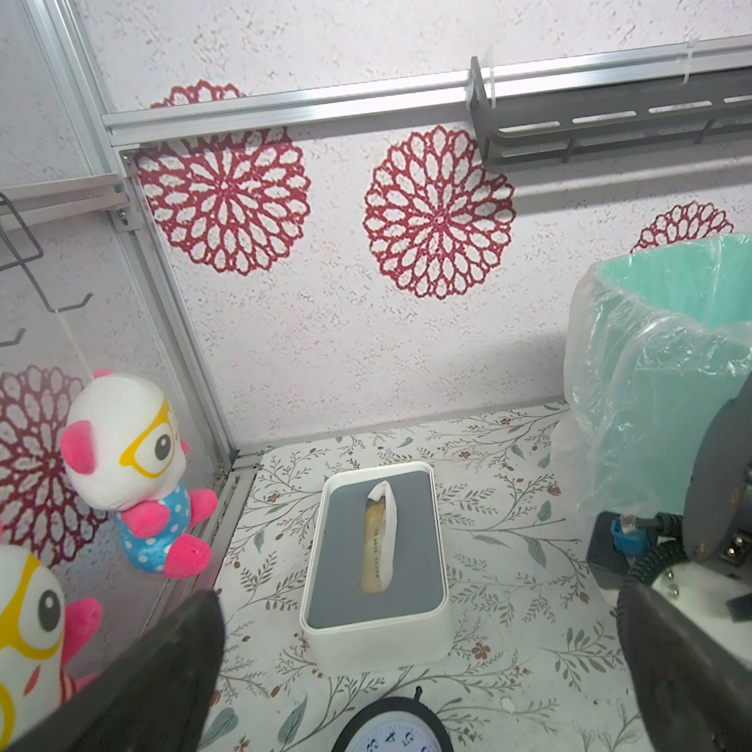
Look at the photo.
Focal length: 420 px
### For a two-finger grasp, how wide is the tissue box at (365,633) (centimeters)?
12.1

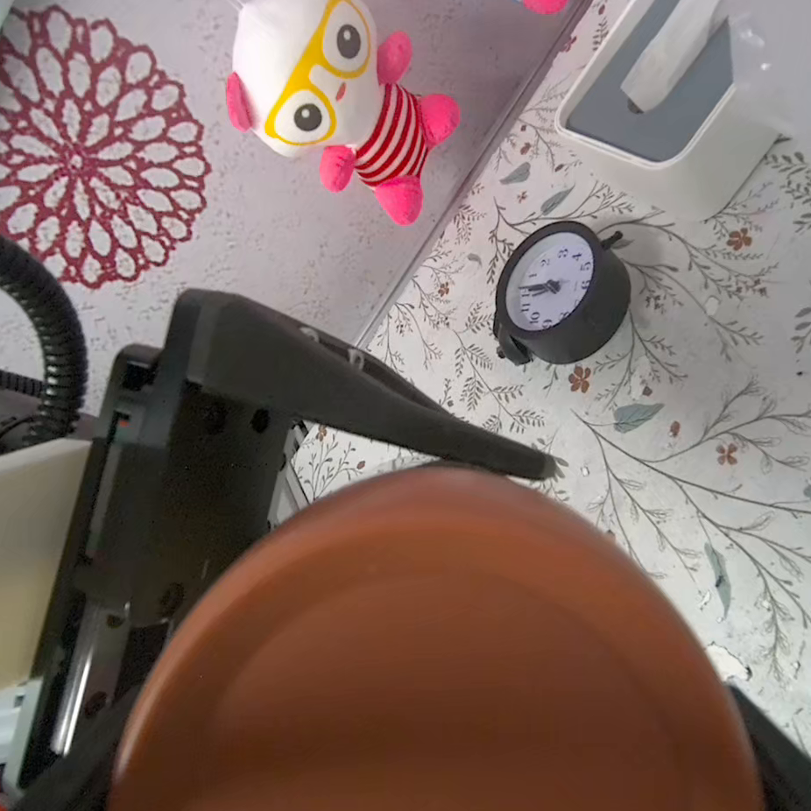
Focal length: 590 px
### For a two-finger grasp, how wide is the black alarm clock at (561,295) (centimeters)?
9.2

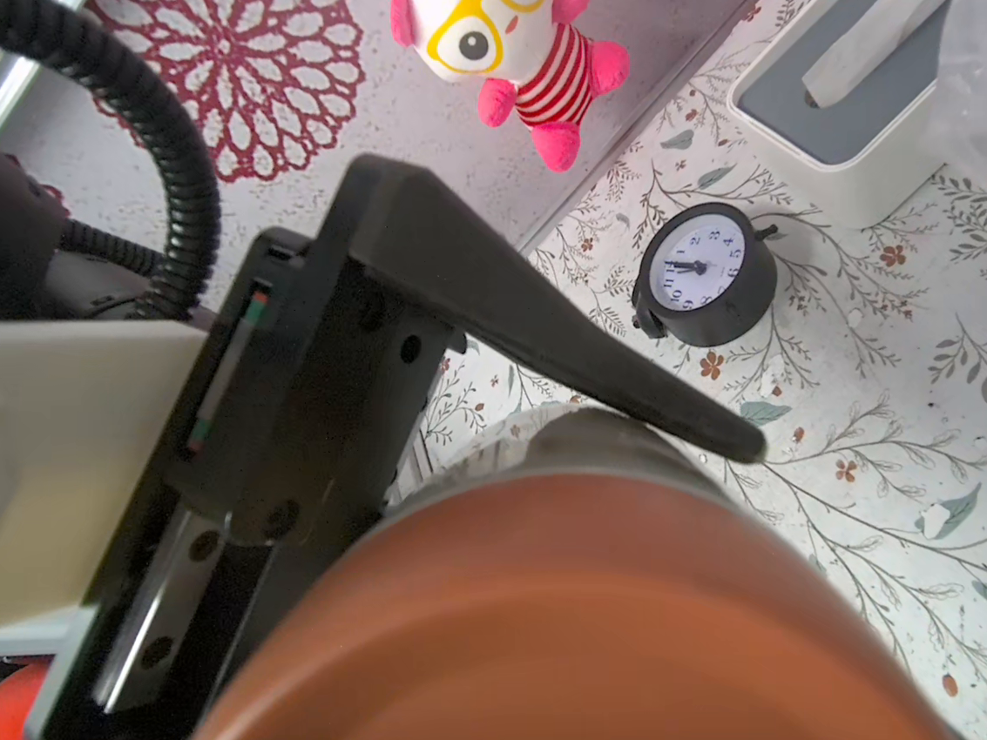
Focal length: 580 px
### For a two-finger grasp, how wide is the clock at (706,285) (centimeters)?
9.3

